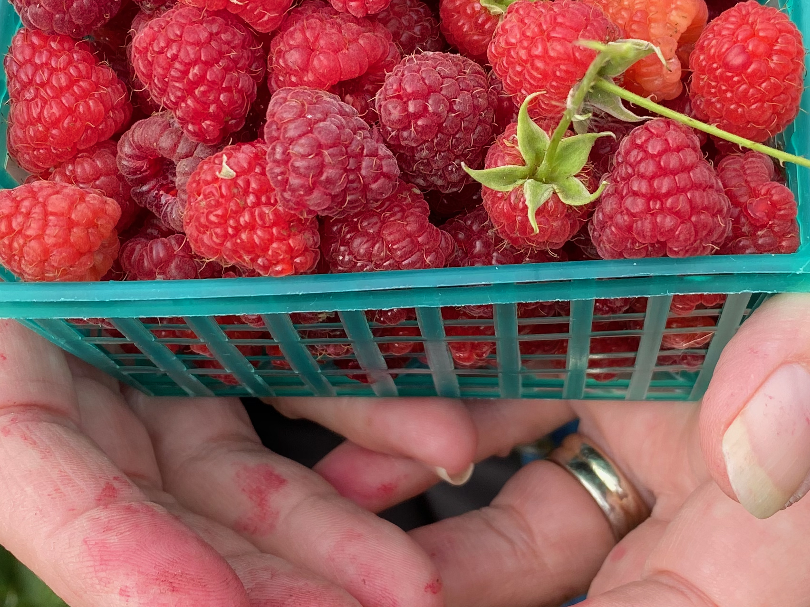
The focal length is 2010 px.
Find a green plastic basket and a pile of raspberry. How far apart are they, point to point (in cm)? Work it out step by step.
Green plastic basket: at (449, 305), depth: about 27.1 cm
Pile of raspberry: at (365, 6), depth: about 27.5 cm
Difference across the image: about 4.2 cm
Depth difference = 27.5 - 27.1 = 0.4 cm
Total distance = sqrt(difference across the image^2 + depth difference^2) = sqrt(4.2^2 + 0.4^2) = 4.2 cm
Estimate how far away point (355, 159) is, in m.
0.26
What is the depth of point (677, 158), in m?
0.26
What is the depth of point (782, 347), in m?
0.25
